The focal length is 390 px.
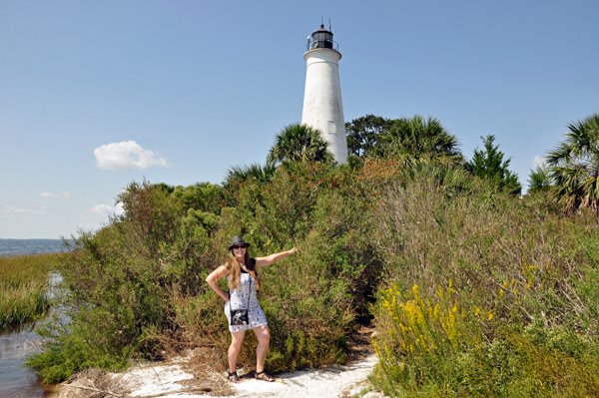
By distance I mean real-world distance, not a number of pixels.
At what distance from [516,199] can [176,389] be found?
8015 mm

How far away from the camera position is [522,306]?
12.3 ft

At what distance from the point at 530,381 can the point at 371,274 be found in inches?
166

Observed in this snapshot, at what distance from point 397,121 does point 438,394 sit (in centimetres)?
1274

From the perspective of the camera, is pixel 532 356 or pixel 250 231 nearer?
pixel 532 356

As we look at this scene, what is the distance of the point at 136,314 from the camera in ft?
19.0

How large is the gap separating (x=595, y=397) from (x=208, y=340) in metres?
4.04

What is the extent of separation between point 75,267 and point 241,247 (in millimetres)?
3886

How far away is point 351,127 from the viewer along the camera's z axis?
36.7 metres

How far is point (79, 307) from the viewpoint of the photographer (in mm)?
6180

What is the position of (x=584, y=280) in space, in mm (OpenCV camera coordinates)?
(2730, 784, 3695)

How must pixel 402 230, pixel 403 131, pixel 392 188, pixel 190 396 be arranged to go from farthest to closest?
1. pixel 403 131
2. pixel 392 188
3. pixel 402 230
4. pixel 190 396

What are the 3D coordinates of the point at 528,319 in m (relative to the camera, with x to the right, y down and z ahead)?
(2.28, 1.20, 3.84)

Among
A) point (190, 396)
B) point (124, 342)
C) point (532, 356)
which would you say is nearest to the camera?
point (532, 356)

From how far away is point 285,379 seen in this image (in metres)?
4.57

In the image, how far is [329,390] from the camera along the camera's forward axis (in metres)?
4.29

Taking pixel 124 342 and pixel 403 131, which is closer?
pixel 124 342

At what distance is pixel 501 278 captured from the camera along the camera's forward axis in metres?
3.73

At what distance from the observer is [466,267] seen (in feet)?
13.9

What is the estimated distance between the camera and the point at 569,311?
11.8 ft

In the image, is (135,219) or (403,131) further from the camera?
(403,131)

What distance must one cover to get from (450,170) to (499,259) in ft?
22.2

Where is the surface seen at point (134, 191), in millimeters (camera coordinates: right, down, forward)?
(-3450, -167, 8055)
